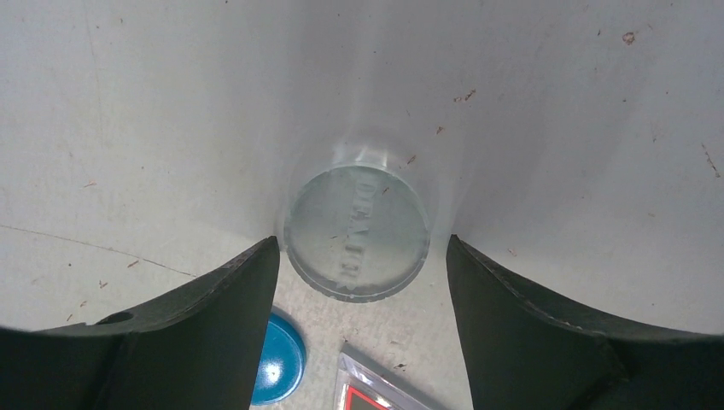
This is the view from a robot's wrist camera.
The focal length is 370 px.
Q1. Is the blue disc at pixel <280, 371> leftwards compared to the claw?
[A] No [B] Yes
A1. [B]

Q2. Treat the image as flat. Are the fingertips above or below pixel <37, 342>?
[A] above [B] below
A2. [A]

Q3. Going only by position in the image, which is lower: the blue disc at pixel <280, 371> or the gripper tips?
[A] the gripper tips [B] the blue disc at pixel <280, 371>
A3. [B]

